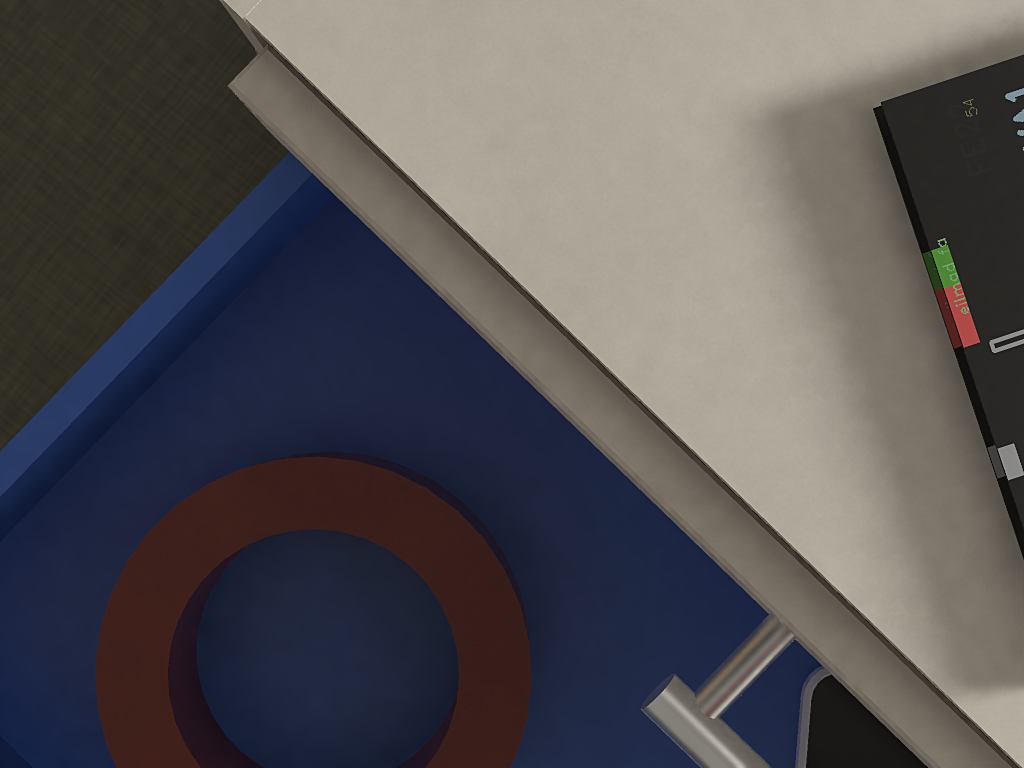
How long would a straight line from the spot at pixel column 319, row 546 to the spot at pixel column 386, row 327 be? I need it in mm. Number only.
65

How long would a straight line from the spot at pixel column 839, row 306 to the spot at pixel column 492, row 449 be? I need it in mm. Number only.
191

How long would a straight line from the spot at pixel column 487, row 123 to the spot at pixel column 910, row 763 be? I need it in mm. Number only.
257

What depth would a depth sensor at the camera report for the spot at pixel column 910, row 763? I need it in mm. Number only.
566

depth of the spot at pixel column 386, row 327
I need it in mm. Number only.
575

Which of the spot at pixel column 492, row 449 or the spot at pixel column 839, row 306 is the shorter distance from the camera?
spot at pixel column 839, row 306

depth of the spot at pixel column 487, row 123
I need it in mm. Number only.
401

